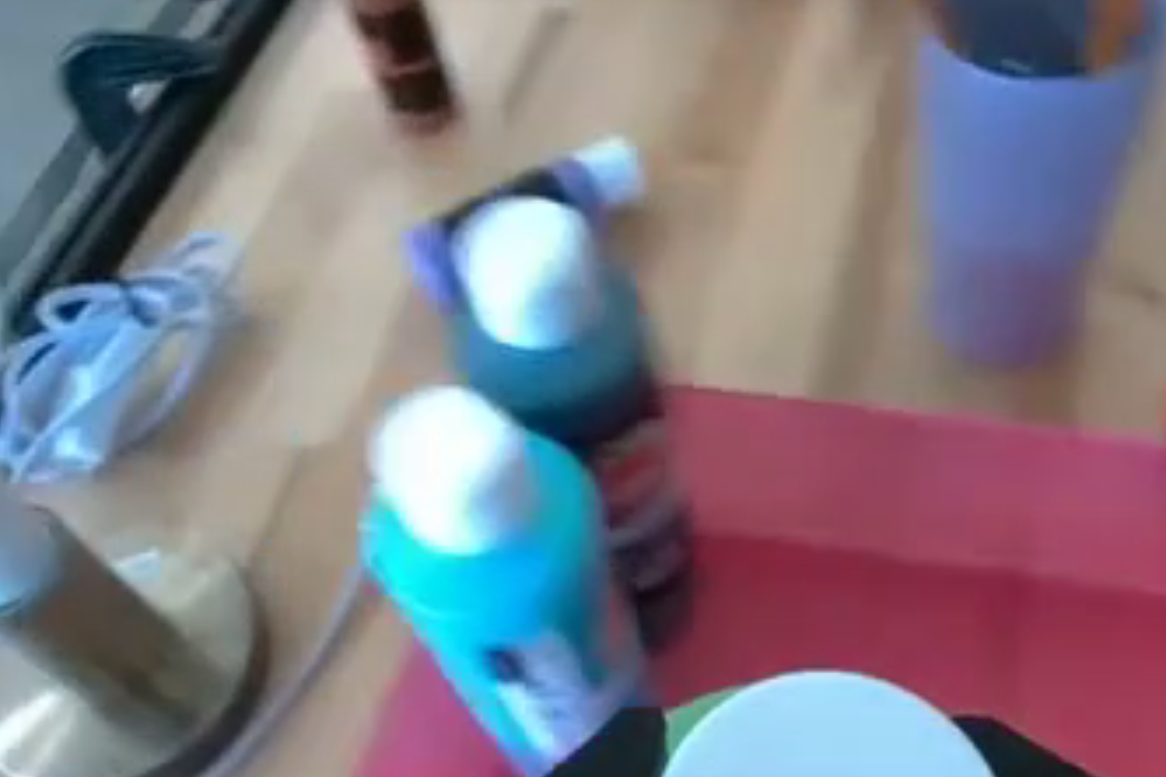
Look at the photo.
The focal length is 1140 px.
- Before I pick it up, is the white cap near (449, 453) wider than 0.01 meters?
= yep
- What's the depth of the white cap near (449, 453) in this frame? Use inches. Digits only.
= 8.7
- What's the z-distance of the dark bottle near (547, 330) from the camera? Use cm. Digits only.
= 25.9
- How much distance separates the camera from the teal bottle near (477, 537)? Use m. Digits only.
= 0.229
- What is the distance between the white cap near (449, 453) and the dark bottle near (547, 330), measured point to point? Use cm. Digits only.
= 5.2
